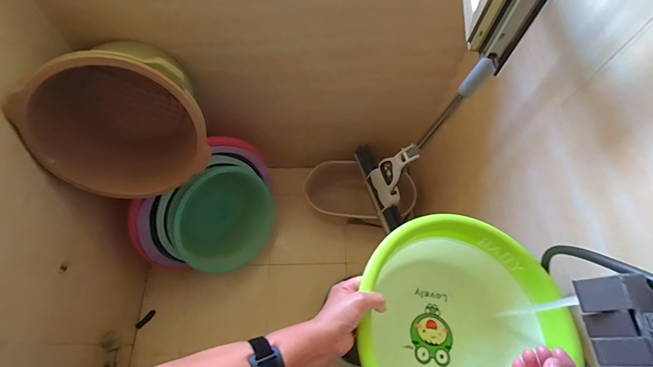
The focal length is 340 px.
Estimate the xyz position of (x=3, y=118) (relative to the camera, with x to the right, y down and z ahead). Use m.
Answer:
(-0.662, -0.134, 0.695)

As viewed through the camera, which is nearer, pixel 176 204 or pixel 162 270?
pixel 176 204

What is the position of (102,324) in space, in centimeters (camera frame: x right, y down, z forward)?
(-65.9, 41.4, 99.5)

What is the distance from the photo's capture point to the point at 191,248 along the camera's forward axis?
112.1cm

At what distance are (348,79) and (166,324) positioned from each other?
1076mm

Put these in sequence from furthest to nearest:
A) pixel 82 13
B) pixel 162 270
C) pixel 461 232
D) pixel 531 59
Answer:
pixel 162 270 > pixel 82 13 > pixel 531 59 > pixel 461 232

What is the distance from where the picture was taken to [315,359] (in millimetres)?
411

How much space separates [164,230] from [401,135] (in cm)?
86.0

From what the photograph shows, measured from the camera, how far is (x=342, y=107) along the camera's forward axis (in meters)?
1.233

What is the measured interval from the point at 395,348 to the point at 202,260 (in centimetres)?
78.5

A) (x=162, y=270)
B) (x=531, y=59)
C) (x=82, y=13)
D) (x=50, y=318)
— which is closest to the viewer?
(x=531, y=59)

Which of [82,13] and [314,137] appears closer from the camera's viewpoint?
[82,13]

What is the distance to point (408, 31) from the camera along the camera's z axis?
952 millimetres

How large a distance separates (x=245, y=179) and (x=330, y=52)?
19.34 inches

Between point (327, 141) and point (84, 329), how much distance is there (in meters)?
0.983

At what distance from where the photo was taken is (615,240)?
484 millimetres

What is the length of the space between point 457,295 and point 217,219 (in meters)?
0.801

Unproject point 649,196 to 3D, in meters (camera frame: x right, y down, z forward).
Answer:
(0.419, 0.017, 0.440)

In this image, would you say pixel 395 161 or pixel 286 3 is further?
pixel 395 161

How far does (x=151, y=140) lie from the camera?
989 millimetres

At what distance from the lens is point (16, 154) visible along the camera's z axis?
74.0 centimetres

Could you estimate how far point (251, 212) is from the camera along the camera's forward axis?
120.4 centimetres

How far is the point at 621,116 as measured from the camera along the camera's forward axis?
0.477 m
